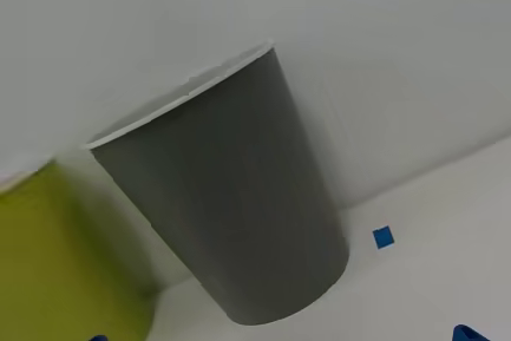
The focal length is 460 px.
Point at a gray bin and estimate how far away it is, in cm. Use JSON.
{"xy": [230, 199], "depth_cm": 39.9}
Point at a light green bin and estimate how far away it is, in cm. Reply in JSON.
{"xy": [53, 274], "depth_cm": 46.2}
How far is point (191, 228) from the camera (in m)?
0.412
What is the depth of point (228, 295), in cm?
45.5
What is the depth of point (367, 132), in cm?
57.0
